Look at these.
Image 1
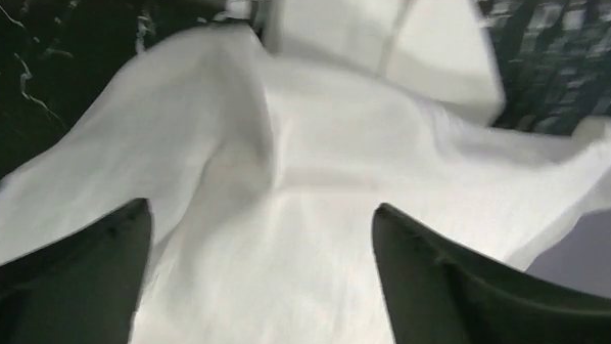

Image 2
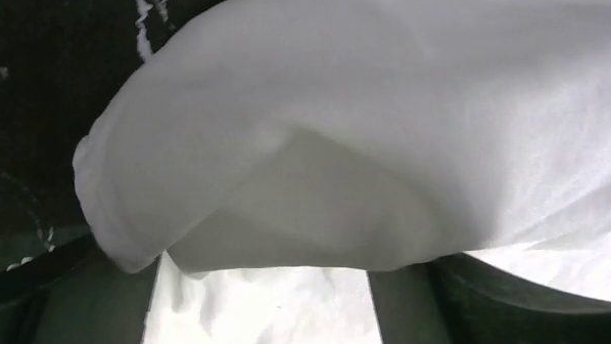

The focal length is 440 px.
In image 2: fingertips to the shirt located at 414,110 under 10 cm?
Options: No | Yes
Yes
